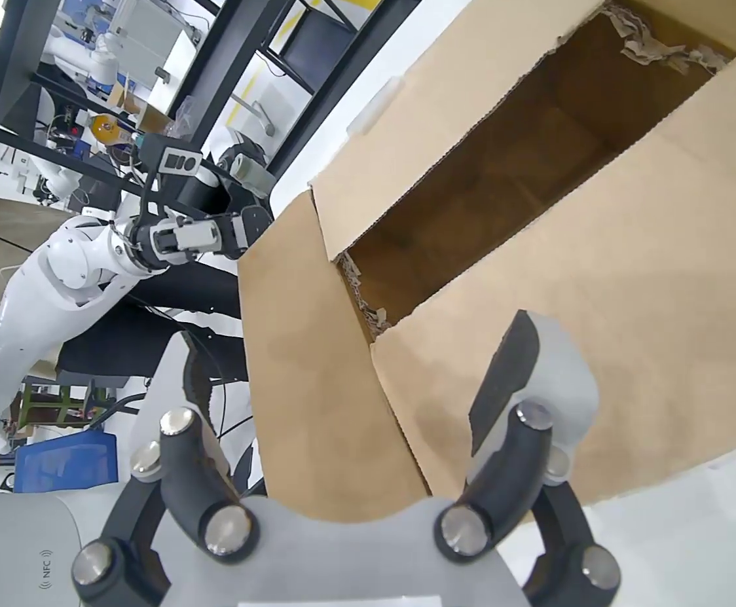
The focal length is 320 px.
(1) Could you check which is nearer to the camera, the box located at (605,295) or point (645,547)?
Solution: I'd say the box located at (605,295).
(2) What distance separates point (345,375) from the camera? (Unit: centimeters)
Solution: Around 22.7 cm.
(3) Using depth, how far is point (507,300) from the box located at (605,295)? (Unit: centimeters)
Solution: Straight line: 4.1 cm.
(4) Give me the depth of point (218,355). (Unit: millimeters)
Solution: Roughly 828 mm from the viewpoint.
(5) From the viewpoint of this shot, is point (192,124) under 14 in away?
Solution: no
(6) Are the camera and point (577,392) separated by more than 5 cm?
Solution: yes
